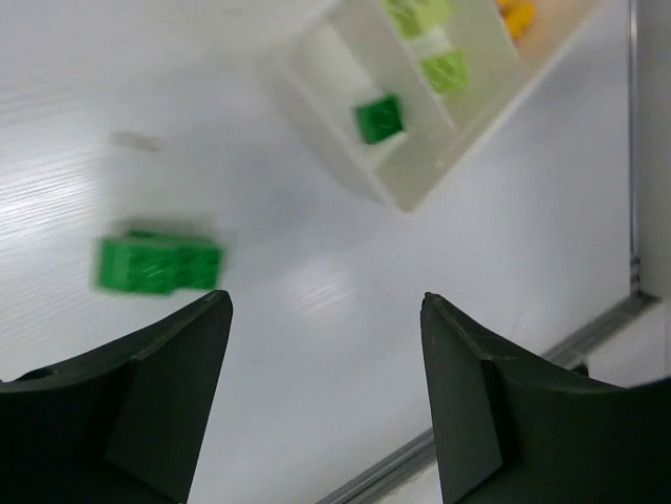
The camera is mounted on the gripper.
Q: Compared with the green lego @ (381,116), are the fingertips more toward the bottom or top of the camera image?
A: Bottom
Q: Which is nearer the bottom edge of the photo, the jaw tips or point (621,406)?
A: Point (621,406)
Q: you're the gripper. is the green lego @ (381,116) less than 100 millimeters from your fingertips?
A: No
